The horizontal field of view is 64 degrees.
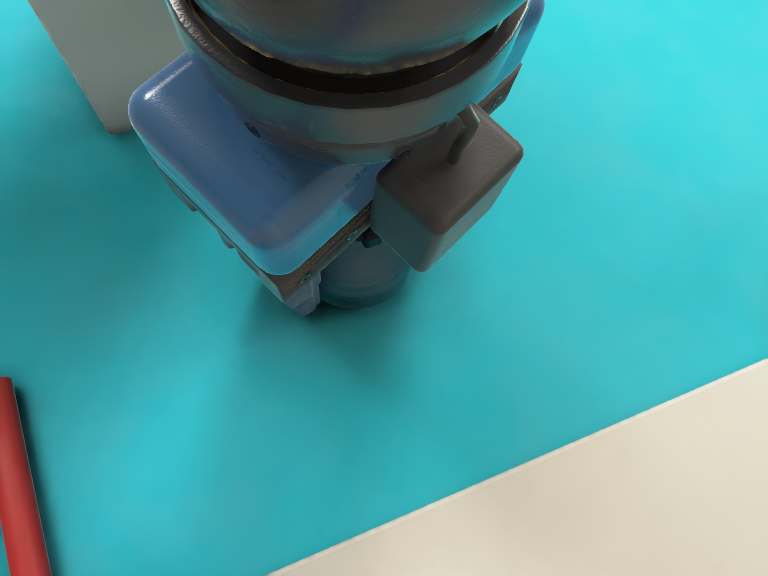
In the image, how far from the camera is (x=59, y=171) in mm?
277

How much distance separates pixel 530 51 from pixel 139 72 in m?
0.190

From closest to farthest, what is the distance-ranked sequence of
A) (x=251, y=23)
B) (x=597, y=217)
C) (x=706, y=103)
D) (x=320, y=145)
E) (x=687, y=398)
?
1. (x=251, y=23)
2. (x=320, y=145)
3. (x=687, y=398)
4. (x=597, y=217)
5. (x=706, y=103)

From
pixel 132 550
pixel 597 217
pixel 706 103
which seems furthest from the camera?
pixel 706 103

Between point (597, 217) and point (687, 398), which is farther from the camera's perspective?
point (597, 217)

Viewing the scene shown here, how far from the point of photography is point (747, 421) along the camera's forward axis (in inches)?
9.92

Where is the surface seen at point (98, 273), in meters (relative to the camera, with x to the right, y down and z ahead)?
(-0.121, -0.006, 0.261)

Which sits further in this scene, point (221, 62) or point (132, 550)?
point (132, 550)

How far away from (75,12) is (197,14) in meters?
0.148

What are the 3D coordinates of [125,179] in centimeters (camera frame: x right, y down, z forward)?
(-11.6, -4.9, 27.7)

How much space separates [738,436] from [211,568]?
21.2 centimetres

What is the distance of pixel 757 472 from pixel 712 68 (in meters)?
0.203

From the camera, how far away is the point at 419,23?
8.0 cm

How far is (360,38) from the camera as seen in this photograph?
0.082 m

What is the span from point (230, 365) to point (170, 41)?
0.438 ft

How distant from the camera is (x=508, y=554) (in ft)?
0.751

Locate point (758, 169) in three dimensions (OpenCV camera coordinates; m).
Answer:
(0.182, -0.057, 0.299)

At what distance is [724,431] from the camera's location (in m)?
0.250

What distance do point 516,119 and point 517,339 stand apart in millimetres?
112

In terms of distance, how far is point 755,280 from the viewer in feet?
0.909

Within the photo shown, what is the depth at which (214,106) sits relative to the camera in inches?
5.22

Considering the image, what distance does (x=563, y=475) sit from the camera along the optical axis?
240 millimetres

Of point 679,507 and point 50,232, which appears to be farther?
point 50,232
